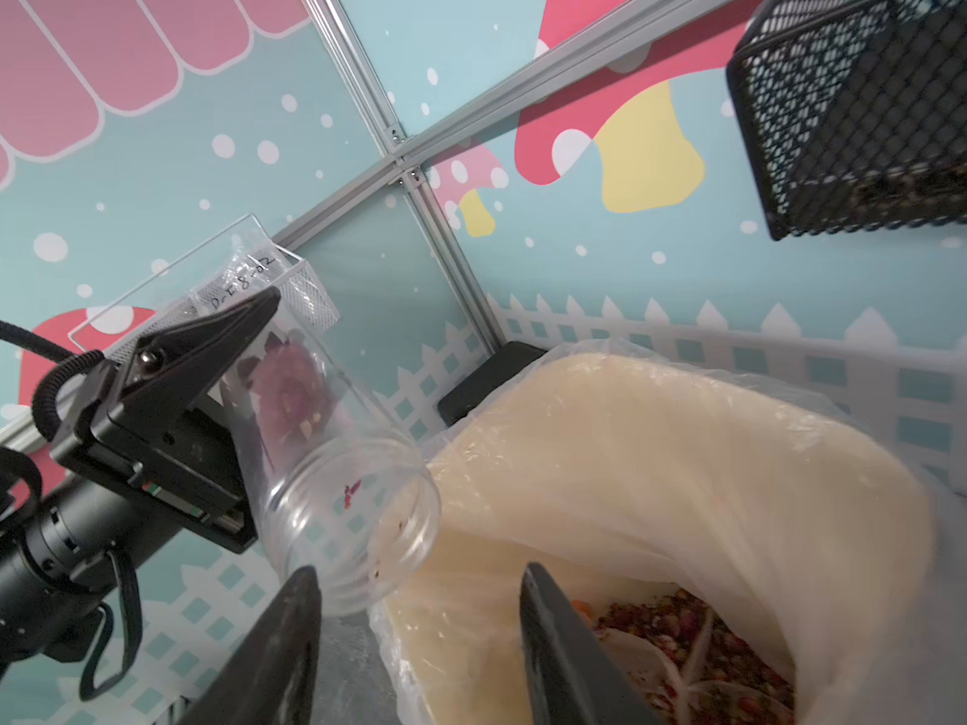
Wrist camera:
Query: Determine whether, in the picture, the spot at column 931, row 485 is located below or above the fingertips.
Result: The spot at column 931, row 485 appears above the fingertips in the picture.
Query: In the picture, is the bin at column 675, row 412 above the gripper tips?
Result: Yes.
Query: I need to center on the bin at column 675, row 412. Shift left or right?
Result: Going by the photo, right.
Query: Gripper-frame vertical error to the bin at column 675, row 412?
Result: It's 5.4 cm down.
